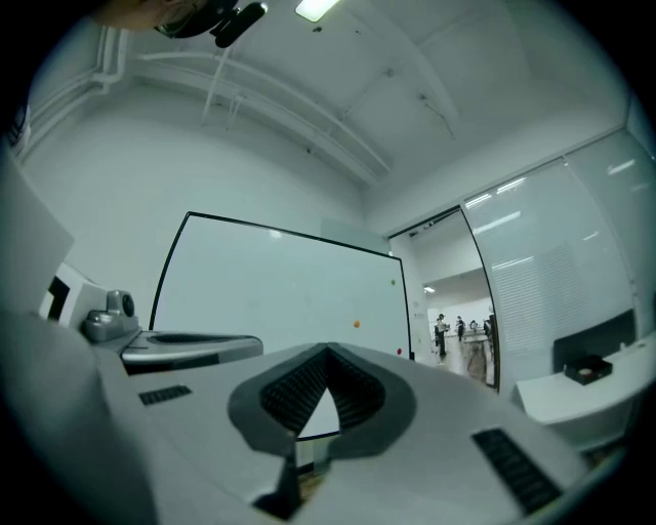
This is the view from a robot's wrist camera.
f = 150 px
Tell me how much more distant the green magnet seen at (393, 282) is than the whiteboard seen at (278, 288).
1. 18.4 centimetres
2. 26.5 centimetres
2
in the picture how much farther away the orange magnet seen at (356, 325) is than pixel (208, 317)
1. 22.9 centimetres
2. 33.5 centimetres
1
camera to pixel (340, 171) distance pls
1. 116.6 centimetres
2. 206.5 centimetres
2
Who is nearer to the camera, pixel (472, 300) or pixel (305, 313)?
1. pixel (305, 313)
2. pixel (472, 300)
1
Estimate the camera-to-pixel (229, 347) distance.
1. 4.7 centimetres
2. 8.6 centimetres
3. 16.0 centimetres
2
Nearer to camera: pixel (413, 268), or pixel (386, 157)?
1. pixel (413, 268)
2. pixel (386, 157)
2
